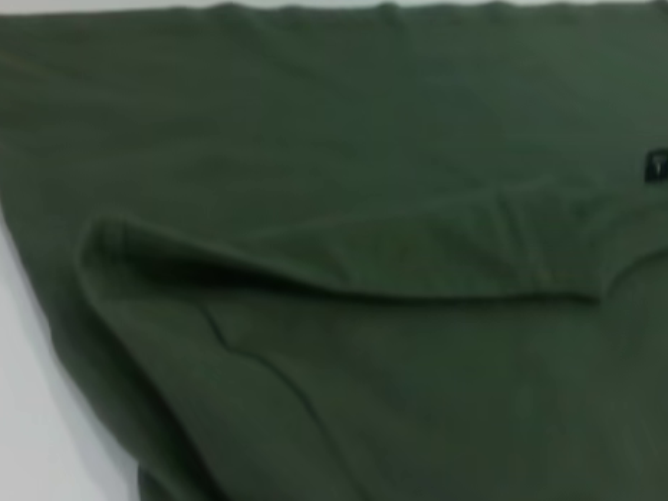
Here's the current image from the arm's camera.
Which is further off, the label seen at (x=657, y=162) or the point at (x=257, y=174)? label seen at (x=657, y=162)
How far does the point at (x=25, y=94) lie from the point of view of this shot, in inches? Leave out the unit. 15.1
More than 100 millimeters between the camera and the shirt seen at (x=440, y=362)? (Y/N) Y
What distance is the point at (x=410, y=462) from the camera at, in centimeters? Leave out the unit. 26.3
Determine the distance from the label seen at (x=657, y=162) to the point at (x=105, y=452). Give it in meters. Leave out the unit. 0.321
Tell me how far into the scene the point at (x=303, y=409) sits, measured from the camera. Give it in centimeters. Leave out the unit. 27.1
